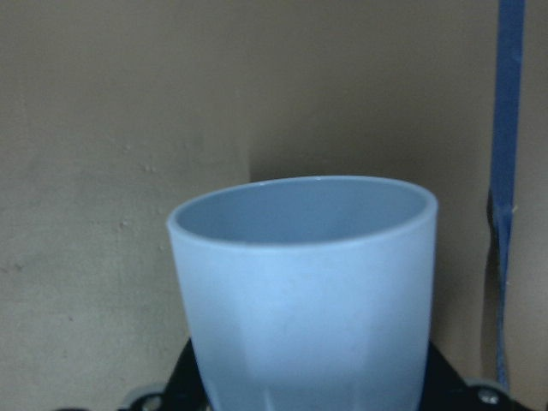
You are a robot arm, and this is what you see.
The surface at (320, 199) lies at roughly 0.158 m from the camera.
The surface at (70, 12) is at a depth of 0.155 m.
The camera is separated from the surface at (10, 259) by 0.170 m.
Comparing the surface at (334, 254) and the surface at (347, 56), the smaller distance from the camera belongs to the surface at (334, 254).
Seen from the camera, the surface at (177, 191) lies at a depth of 0.165 m.
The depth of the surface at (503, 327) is 0.173 m.
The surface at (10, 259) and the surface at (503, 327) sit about 0.215 m from each other.
